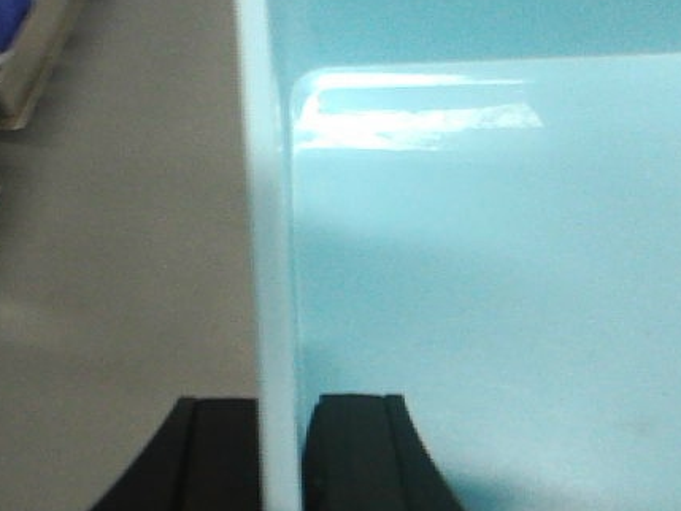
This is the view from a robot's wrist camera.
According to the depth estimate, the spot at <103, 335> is 41.1 inches from the camera.
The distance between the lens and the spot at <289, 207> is 7.9 inches.
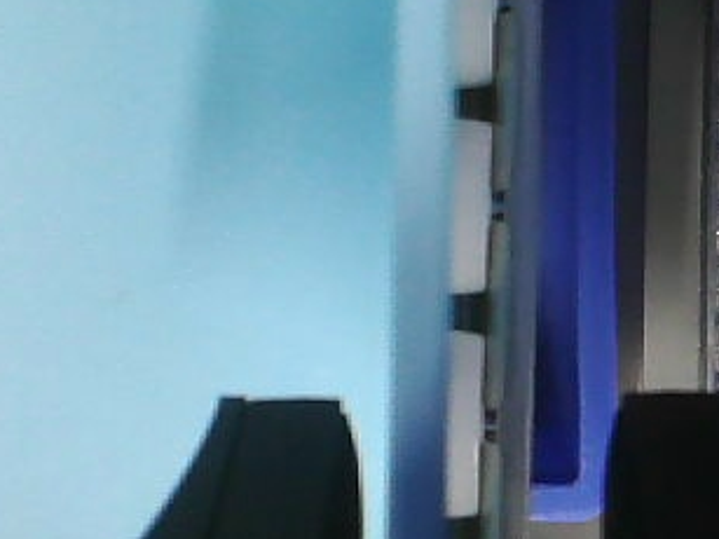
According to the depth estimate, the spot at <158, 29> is 8.1 inches from the camera.
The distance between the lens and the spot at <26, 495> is 8.5 inches.
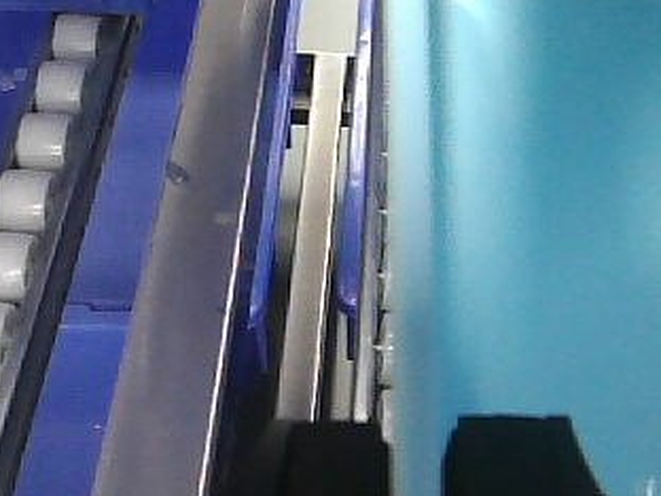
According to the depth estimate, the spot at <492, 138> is 9.0 inches from the camera.
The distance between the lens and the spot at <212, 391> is 15.3 inches.
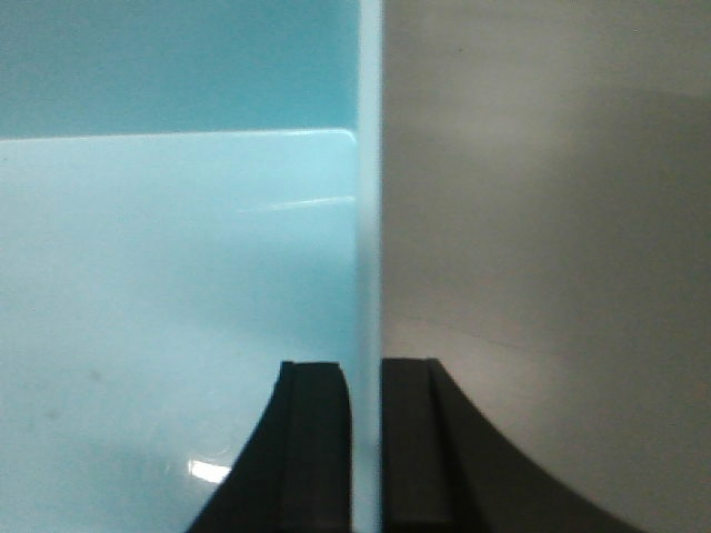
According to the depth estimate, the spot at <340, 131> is 9.3 inches from the camera.
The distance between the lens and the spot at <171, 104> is 8.7 inches.
